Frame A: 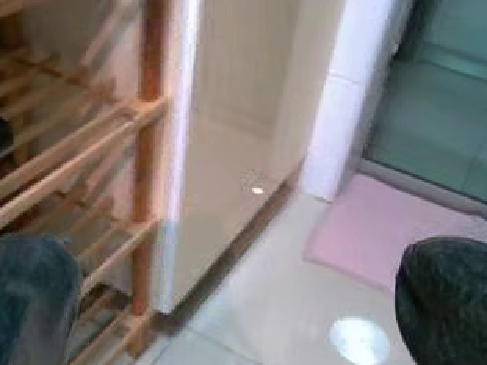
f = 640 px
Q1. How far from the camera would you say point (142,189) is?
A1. Maybe 805 mm.

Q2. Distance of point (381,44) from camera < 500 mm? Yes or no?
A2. no

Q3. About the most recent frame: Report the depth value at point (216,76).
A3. Looks like 789 mm.

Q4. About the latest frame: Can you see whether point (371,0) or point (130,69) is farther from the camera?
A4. Point (371,0) lies farther out.

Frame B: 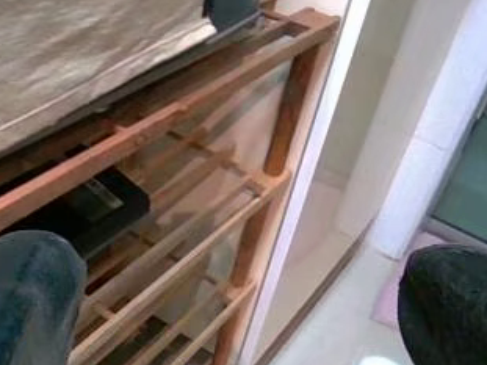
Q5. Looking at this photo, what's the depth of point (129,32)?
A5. 368 mm or so.

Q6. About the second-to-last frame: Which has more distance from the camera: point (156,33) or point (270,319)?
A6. Point (270,319) sits farther back.

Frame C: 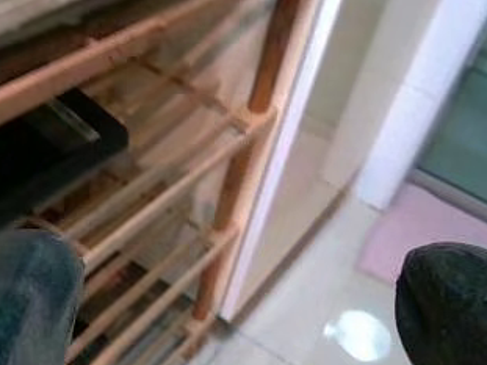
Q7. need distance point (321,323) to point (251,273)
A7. Straight line: 216 mm.

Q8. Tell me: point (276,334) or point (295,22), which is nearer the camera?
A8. point (295,22)

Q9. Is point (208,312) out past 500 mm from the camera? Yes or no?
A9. yes

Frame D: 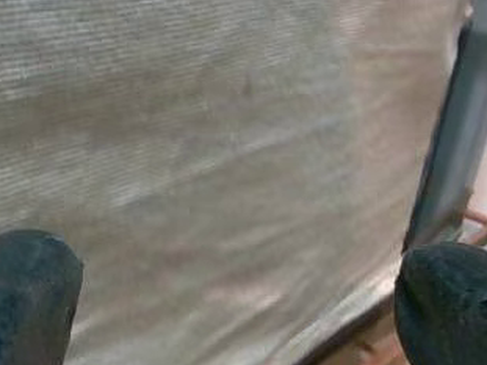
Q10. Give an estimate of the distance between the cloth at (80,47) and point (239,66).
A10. Estimated: 57 mm.

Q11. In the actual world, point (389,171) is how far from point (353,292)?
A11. ~64 mm

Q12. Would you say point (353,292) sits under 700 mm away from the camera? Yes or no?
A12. yes

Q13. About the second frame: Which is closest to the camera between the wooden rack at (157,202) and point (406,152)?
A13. Closer: the wooden rack at (157,202)

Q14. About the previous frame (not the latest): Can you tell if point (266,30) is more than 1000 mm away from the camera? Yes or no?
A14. no

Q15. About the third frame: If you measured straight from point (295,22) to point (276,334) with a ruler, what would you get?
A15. It's about 558 mm.

